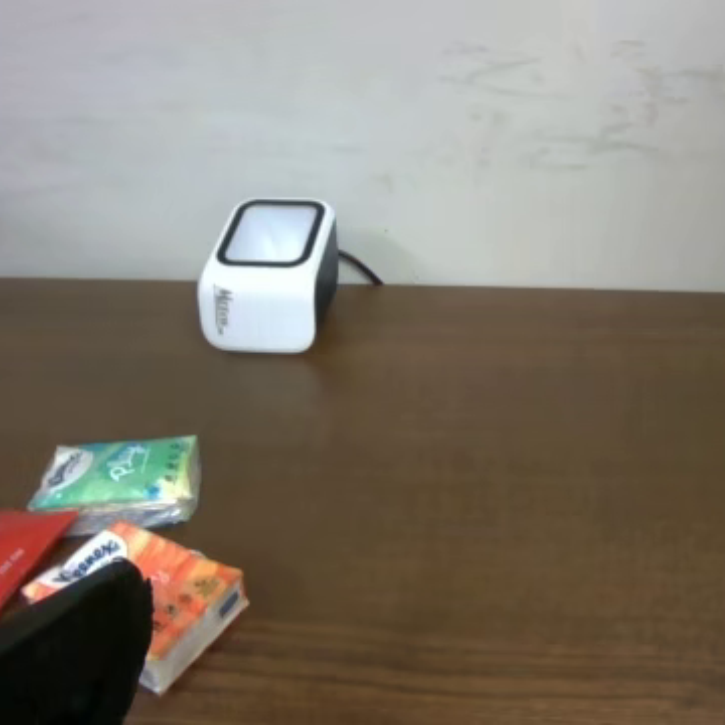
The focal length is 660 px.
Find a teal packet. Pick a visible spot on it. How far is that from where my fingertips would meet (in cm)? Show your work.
Where the fingertips would meet: pixel (457, 600), depth ≈ 9.5 cm
Teal packet: pixel (131, 480), depth ≈ 33.3 cm
Ahead = object depth − fingertip depth = 33.3 − 9.5 = 23.8 cm
Right of the fingertips ≈ -16.7 cm
Down from the fingertips ≈ 2.7 cm
Straight-line distance = √(ahead² + right² + down²) = √(23.8² + (-16.7)² + 2.7²) = 29.2 cm
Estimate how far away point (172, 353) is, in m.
0.507
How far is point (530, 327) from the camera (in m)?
0.553
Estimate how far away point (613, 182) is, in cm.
58.1
